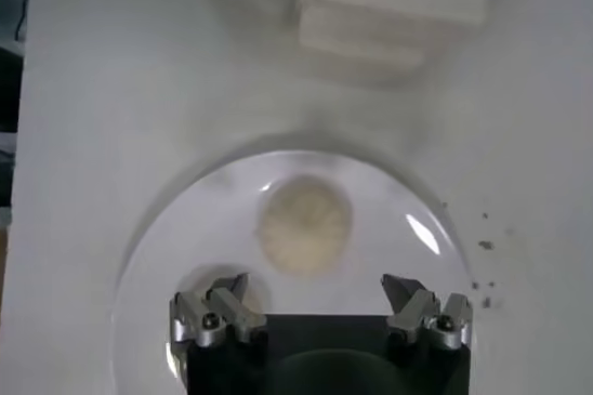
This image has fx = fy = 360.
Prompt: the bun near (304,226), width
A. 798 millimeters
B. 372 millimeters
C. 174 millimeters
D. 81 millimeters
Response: D.

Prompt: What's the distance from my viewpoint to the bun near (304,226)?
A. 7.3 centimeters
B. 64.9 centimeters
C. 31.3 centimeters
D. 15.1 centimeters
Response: C.

